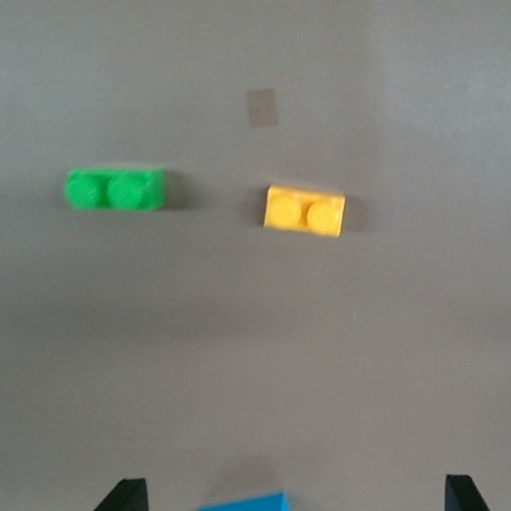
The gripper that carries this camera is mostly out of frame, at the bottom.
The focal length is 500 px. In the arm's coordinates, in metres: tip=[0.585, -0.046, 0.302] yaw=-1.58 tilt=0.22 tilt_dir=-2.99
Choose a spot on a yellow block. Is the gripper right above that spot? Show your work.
Yellow block: pixel (293, 209)
Spot straight below the gripper: (306, 263)
Offset right in the picture ≈ -0.008 m
Offset up in the picture ≈ 0.056 m
Picture right, in the arm's axes = (cos(yaw), sin(yaw)) = (cos(-1.58), sin(-1.58)) = (-0.009, -1.000)
Picture up, in the arm's axes = (-sin(yaw), cos(yaw)) = (1.000, -0.009)
Move = offset right × picture right + offset up × picture up = -0.008 × (-0.009, -1.000) + 0.056 × (1.000, -0.009) = (0.056, 0.007) m
Target = tip + move = (0.585, -0.046) + (0.056, 0.007) = (0.641, -0.039) m
Distance to move = √(0.056² + 0.007²) = 0.056 m
Lined up (within 0.02 m)? 0.056 ≥ 0.02, so no
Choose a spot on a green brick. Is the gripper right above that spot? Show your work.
Green brick: pixel (123, 190)
Spot straight below the gripper: (306, 263)
Offset right in the picture ≈ -0.137 m
Offset up in the picture ≈ 0.075 m
Picture right, in the arm's axes = (cos(yaw), sin(yaw)) = (cos(-1.58), sin(-1.58)) = (-0.009, -1.000)
Picture up, in the arm's axes = (-sin(yaw), cos(yaw)) = (1.000, -0.009)
Move = offset right × picture right + offset up × picture up = -0.137 × (-0.009, -1.000) + 0.075 × (1.000, -0.009) = (0.076, 0.136) m
Target = tip + move = (0.585, -0.046) + (0.076, 0.136) = (0.661, 0.090) m
Distance to move = √(0.076² + 0.136²) = 0.156 m
Lined up (within 0.02 m)? 0.156 ≥ 0.02, so no
